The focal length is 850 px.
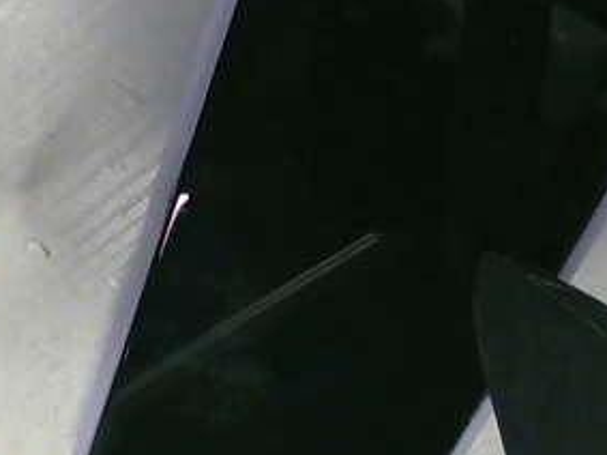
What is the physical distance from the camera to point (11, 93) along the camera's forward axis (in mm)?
147

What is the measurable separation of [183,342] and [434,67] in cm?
6.9

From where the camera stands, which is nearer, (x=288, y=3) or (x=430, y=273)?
(x=288, y=3)

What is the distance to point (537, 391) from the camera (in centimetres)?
12.4

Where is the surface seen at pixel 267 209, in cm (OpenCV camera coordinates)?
(-0.7, -0.3, 14.7)

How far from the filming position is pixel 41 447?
0.19 meters

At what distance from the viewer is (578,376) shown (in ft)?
0.36

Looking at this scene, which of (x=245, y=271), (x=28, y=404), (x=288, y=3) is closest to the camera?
(x=288, y=3)

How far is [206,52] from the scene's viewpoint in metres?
0.14

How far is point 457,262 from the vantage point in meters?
0.15

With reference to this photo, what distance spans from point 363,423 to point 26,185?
80 millimetres

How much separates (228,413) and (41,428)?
47 millimetres

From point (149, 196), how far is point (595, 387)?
0.09 metres

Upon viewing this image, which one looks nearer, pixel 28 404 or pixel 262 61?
pixel 262 61

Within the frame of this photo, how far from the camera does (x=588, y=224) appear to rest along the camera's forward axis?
0.15 m

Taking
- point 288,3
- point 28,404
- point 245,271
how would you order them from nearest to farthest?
1. point 288,3
2. point 245,271
3. point 28,404

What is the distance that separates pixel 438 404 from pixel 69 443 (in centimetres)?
8.2

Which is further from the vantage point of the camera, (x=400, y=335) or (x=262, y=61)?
(x=400, y=335)

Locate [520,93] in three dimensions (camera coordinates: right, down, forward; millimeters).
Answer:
(35, -22, 137)

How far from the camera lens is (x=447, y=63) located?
0.14 metres

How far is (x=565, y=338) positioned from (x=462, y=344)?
2.00 inches

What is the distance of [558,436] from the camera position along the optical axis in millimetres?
116

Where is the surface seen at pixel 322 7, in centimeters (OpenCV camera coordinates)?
(0.3, -3.4, 12.9)
